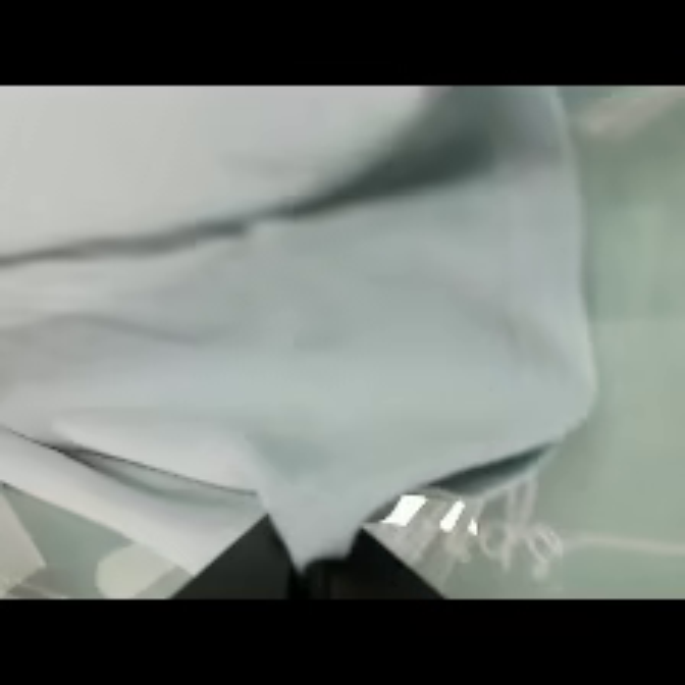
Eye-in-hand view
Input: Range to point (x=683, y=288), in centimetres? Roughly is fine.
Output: 17 centimetres
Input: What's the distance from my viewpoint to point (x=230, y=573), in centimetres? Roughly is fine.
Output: 14 centimetres
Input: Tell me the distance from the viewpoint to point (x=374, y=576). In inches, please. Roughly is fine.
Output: 6 inches
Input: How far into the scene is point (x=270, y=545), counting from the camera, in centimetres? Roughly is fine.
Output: 16 centimetres
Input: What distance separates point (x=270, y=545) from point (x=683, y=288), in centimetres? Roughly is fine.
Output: 11 centimetres
